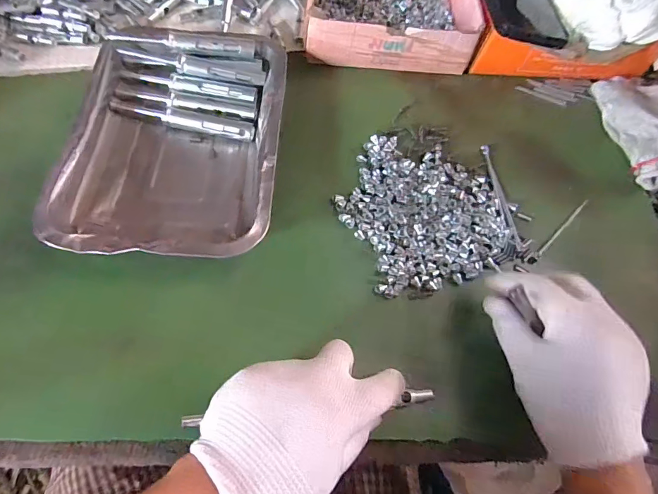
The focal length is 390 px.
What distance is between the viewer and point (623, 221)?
1.225 feet

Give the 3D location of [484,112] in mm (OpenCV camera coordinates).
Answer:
(159, -139, 425)

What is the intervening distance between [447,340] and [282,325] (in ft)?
0.423

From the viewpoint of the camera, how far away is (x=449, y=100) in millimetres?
427

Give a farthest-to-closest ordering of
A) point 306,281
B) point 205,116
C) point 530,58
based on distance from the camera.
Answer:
1. point 530,58
2. point 205,116
3. point 306,281

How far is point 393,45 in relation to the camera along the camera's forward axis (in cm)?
40.0

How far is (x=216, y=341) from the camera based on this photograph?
12.01 inches

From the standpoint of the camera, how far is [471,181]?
379 millimetres

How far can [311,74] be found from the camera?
417 millimetres

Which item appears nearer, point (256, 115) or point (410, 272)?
point (410, 272)

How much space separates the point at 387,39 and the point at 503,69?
0.432 ft

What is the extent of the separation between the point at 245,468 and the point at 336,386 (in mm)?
66

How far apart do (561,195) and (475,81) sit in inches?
5.99

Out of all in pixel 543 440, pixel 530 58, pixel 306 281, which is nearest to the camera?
pixel 543 440

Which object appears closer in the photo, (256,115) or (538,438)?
(538,438)

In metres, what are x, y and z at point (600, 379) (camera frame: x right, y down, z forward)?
(0.159, 0.078, 0.249)

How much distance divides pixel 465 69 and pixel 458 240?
202mm

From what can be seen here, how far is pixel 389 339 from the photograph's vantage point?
0.320 meters

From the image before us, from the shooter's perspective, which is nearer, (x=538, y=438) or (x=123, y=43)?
(x=538, y=438)

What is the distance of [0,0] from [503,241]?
1.881ft

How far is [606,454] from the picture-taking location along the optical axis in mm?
243

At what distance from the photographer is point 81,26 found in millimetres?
404

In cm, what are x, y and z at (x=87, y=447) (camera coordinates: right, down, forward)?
(-17.2, 14.2, 26.4)
